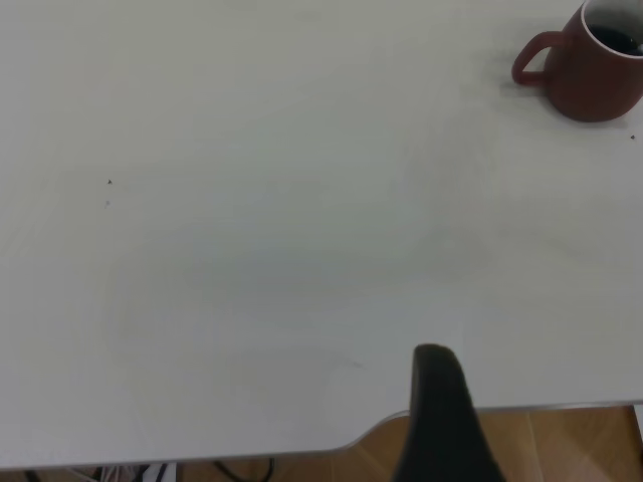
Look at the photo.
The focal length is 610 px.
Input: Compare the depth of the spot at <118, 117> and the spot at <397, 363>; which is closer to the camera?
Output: the spot at <397, 363>
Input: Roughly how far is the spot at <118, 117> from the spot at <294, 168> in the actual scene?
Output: 6.8 inches
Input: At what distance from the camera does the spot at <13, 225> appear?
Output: 20.5 inches
